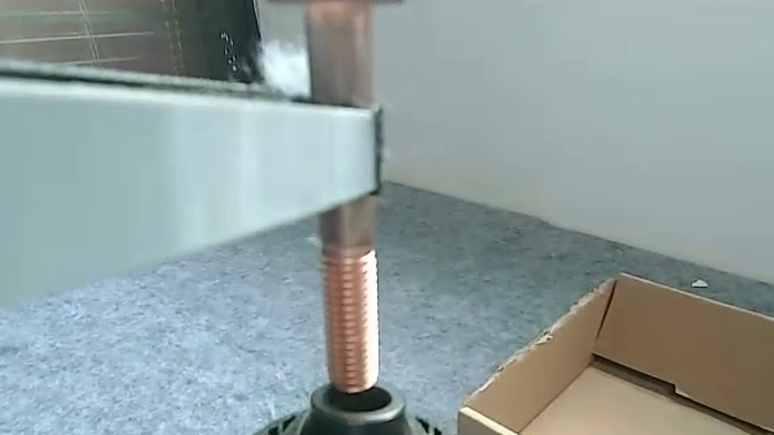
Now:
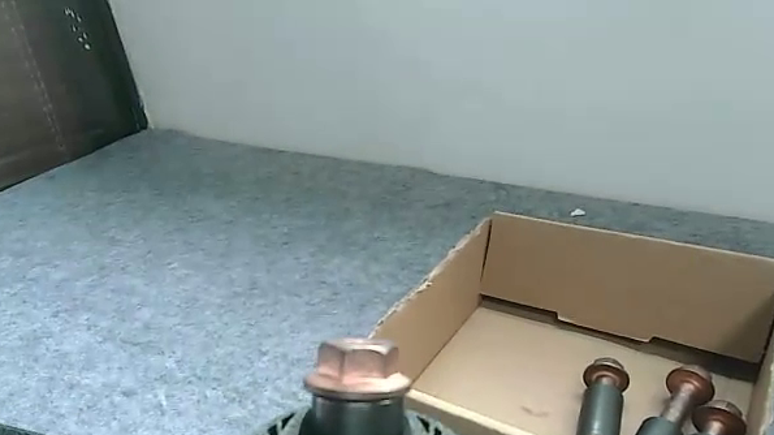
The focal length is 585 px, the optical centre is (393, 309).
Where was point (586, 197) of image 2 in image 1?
[708, 268]
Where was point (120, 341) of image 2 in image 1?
[235, 346]
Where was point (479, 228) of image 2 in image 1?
[603, 287]
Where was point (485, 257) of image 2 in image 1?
[604, 317]
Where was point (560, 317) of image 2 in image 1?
[677, 390]
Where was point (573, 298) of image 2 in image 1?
[695, 374]
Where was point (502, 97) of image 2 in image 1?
[633, 158]
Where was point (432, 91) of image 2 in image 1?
[559, 144]
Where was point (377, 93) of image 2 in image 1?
[503, 140]
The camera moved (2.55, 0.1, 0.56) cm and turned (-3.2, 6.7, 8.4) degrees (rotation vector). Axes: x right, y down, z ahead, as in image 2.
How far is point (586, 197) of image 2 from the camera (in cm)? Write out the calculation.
Match in image 1: (708, 268)
Lens distortion: small
Corrected for the turn = (708, 268) rotated by (3.2, -6.7, -8.4) degrees = (616, 199)
Disparity in x = 616 − 586 = 30 px
Pixels from centre = 616 − 393 = 223 px
Depth = (focal length × move right − pixels from centre × move ahead) / disparity = (585 × 2.55 − 223 × 0.56) / 30 = (1491.75 − 124.88) / 30 = 1366.87 / 30 = 45.6 cm
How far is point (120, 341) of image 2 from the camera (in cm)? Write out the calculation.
Match in image 1: (235, 346)
Lens distortion: small
Corrected for the turn = (235, 346) rotated by (3.2, -6.7, -8.4) degrees = (165, 343)
Disparity in x = 165 − 120 = 45 px
Pixels from centre = 165 − 393 = -228 px
Depth = (focal length × move right − pixels from centre × move ahead) / disparity = (585 × 2.55 − (-228) × 0.56) / 45 = (1491.75 − (-127.68)) / 45 = 1619.43 / 45 = 36.0 cm
